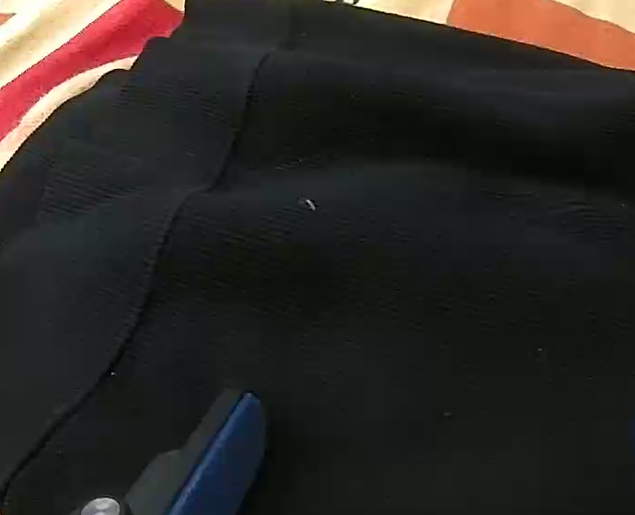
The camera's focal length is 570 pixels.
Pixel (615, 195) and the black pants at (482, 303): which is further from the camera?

pixel (615, 195)

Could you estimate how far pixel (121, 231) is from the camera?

about 14.6 centimeters

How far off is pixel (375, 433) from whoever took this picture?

about 12.0 centimeters

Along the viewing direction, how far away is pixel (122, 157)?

about 16.9 centimeters

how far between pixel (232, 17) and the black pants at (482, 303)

about 18.3 centimeters

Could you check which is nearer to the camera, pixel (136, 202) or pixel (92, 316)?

pixel (92, 316)

